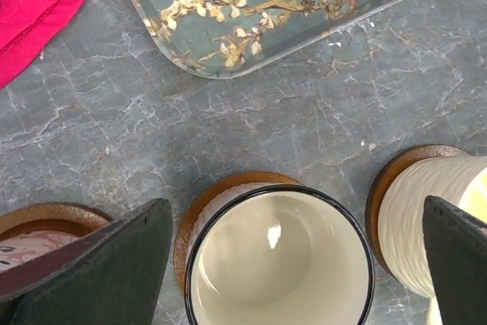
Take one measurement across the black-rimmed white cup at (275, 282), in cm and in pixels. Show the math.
True size ≈ 8.8 cm
Edges: (189, 252), (366, 314)
Apparent size = sqrt((366 - 189)^2 + (314 - 252)^2) = 188 px
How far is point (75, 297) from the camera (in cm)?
8.5
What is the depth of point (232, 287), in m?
0.278
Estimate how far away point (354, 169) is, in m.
0.317
